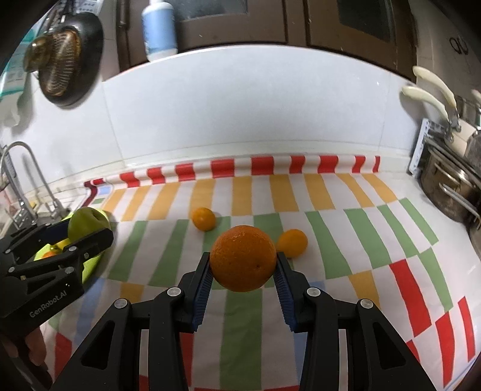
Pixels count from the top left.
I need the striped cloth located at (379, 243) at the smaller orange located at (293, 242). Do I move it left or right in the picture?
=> left
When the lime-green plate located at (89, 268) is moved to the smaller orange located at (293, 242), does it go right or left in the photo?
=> right
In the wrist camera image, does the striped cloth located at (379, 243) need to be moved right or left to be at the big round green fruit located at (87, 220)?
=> left
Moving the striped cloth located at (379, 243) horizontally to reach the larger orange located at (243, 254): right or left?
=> left
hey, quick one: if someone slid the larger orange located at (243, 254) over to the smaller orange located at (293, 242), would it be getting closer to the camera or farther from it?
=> farther
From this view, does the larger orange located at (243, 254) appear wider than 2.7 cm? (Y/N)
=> Y
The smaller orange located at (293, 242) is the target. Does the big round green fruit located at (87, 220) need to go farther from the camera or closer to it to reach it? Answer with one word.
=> farther
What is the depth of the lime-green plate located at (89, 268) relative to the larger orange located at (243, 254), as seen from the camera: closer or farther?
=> farther
